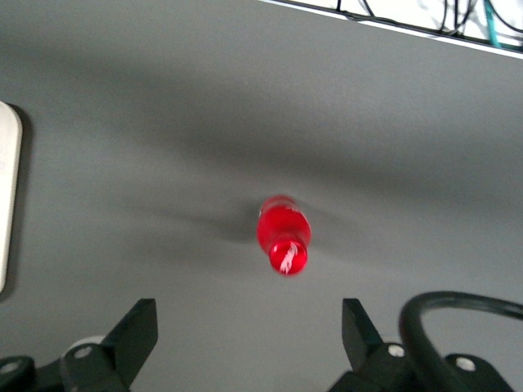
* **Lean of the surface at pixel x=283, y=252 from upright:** 77 degrees
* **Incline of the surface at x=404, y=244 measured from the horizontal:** 0 degrees
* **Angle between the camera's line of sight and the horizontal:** 84 degrees
